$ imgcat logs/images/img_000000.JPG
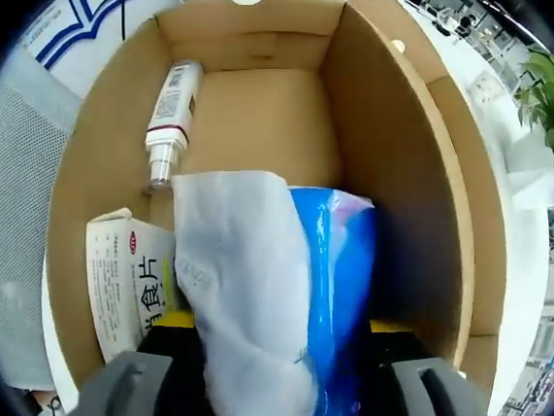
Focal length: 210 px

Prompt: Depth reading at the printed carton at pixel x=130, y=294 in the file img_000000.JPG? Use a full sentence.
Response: In camera coordinates, the printed carton at pixel x=130, y=294 in the file img_000000.JPG has a depth of 2.4 in.

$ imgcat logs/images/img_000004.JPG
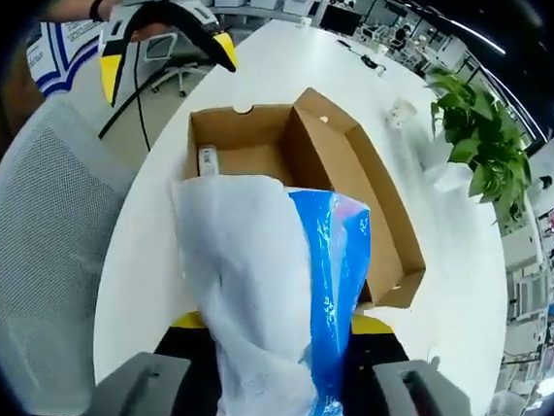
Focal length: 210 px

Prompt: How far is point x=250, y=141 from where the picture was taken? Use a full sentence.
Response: The picture puts point x=250, y=141 at a depth of 12.8 in.

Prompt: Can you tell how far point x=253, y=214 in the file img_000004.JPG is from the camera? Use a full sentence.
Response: The estimated depth of point x=253, y=214 in the file img_000004.JPG from the camera is 3.0 in.

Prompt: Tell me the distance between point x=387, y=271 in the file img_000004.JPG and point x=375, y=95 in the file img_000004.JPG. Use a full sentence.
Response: The segment joining point x=387, y=271 in the file img_000004.JPG and point x=375, y=95 in the file img_000004.JPG has a length of 23.9 in.

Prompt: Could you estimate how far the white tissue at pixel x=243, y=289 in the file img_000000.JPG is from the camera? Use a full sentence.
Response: Relative to the camera, the white tissue at pixel x=243, y=289 in the file img_000000.JPG sits at a depth of 2.7 in.

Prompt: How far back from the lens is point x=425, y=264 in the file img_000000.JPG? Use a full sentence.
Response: The distance from the camera to point x=425, y=264 in the file img_000000.JPG comes out to 2.6 in.

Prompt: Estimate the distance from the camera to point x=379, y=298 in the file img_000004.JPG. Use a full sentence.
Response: The camera sees point x=379, y=298 in the file img_000004.JPG at a depth of 7.4 in.

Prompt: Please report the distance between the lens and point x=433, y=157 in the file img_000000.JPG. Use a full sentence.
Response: The distance between the lens and point x=433, y=157 in the file img_000000.JPG is 2.5 in.

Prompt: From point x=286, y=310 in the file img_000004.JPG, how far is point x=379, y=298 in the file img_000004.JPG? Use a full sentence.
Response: Going straight from point x=286, y=310 in the file img_000004.JPG to point x=379, y=298 in the file img_000004.JPG covers 7.0 in.

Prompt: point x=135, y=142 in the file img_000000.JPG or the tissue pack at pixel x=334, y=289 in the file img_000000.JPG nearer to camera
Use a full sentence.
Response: The nearer to the camera, of point x=135, y=142 in the file img_000000.JPG and the tissue pack at pixel x=334, y=289 in the file img_000000.JPG, is the tissue pack at pixel x=334, y=289 in the file img_000000.JPG.

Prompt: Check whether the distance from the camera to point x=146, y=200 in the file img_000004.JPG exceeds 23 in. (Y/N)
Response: N

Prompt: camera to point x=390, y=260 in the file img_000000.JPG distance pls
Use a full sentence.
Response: Point x=390, y=260 in the file img_000000.JPG is at a depth of 3.5 in.

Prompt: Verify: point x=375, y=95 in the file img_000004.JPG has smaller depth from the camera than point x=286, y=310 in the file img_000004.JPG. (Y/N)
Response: N

